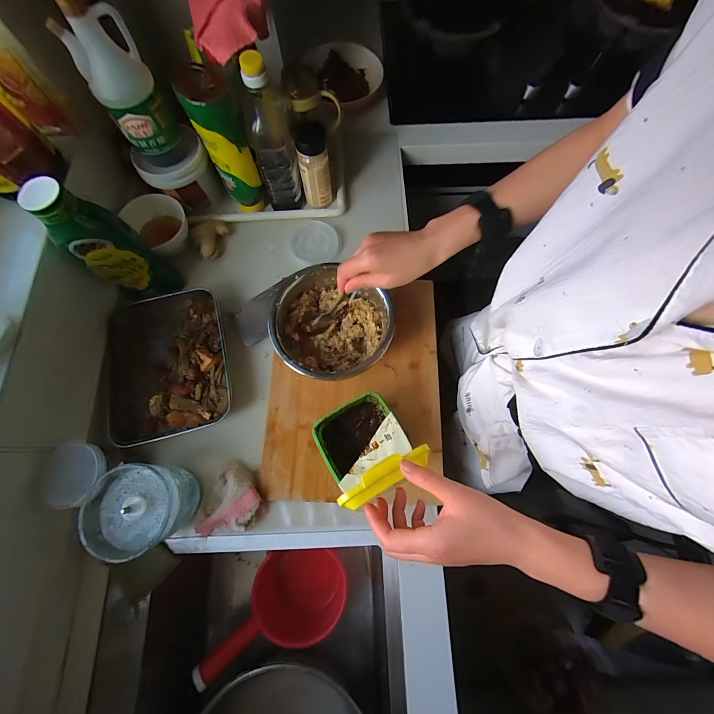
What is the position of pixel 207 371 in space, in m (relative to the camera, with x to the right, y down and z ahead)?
(-0.261, 0.026, 0.541)

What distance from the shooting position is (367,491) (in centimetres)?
31.2

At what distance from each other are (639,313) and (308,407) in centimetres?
44.6

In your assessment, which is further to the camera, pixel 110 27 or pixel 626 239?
pixel 110 27

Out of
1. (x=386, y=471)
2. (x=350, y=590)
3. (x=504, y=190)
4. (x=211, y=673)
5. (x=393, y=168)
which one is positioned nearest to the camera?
(x=386, y=471)

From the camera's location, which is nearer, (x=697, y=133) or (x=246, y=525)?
(x=697, y=133)

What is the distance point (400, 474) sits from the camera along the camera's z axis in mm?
317

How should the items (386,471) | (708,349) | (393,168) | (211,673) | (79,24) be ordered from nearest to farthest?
(708,349)
(386,471)
(79,24)
(211,673)
(393,168)

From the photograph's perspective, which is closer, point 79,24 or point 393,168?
point 79,24

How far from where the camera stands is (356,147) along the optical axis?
707 mm

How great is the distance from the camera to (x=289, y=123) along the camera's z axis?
0.589 metres

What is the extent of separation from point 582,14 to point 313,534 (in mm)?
1455

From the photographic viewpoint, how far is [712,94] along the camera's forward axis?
166 millimetres

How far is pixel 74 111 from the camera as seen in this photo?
0.507m

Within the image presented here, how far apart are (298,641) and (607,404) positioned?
0.652 metres

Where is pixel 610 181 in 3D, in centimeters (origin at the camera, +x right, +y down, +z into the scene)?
(18.2, -12.6, 22.3)

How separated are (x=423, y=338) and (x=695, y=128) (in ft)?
1.337

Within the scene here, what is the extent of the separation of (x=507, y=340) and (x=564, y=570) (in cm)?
20.9

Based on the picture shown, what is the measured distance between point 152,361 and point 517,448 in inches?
24.25

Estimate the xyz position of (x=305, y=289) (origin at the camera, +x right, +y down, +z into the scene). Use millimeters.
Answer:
(-91, -119, 549)

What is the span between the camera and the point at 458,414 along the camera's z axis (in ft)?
1.857

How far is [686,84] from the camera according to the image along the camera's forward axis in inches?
6.87

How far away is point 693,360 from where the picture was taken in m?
0.169
